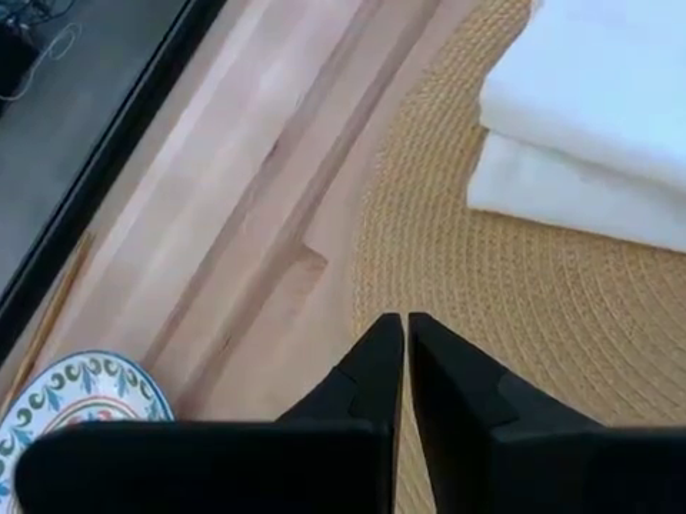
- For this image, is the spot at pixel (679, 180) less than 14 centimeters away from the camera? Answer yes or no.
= no
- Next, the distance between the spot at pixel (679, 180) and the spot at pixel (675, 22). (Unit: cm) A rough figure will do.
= 8
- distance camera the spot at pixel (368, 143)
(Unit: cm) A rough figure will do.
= 27
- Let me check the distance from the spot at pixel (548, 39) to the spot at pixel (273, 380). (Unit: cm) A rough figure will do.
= 22
